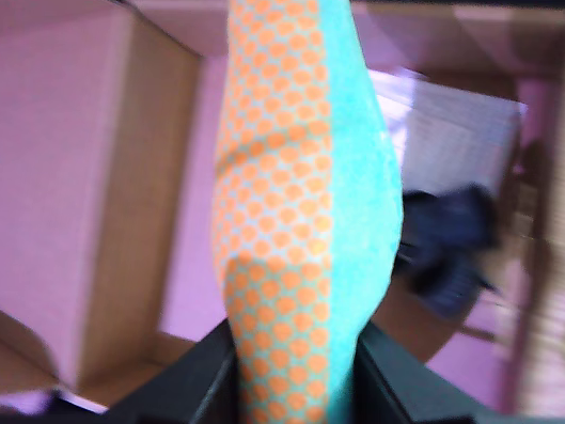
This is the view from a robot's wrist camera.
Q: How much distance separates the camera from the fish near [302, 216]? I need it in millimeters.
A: 94 millimeters
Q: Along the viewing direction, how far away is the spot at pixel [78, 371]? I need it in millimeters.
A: 255 millimeters
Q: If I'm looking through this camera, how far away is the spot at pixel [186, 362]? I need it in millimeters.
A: 96 millimeters
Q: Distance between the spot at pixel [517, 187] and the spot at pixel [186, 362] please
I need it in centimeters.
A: 20.3 centimeters
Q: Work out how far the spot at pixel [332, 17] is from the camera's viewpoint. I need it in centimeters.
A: 10.8 centimeters
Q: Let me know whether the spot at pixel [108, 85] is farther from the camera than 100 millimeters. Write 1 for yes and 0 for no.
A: 1
